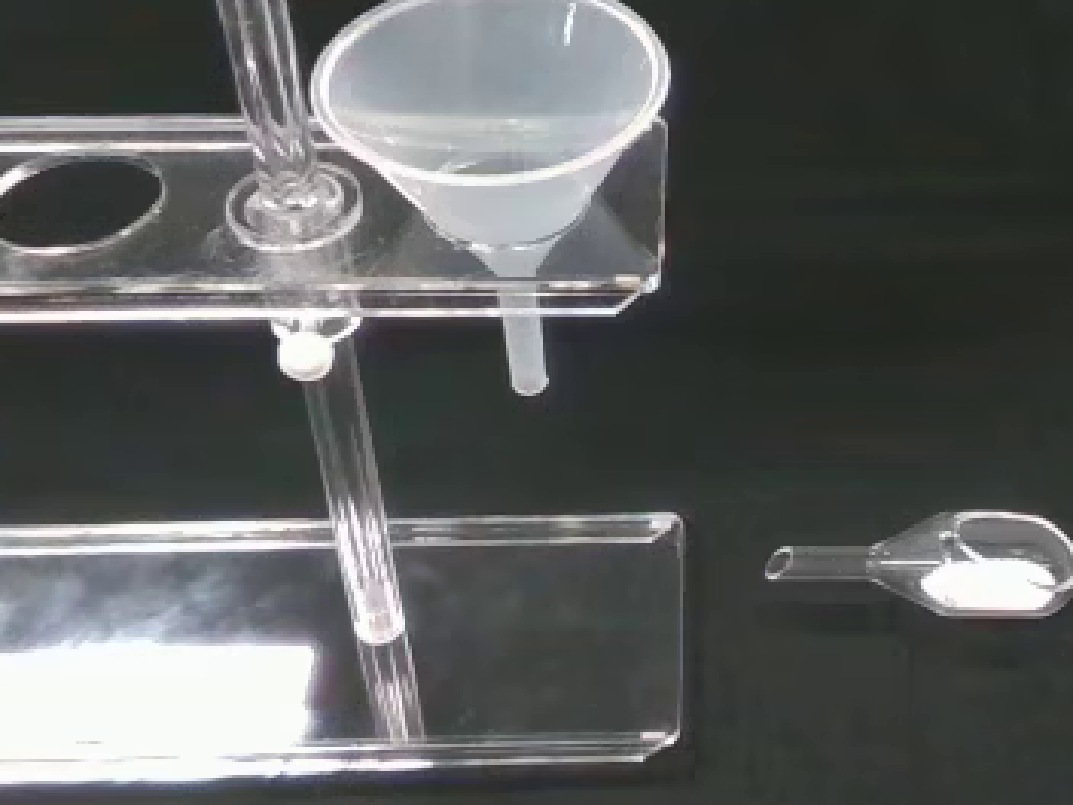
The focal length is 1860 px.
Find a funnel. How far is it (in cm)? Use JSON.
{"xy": [492, 96], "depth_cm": 50.8}
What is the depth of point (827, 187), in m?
0.803
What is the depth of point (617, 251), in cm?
47.6
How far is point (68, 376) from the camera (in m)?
0.706
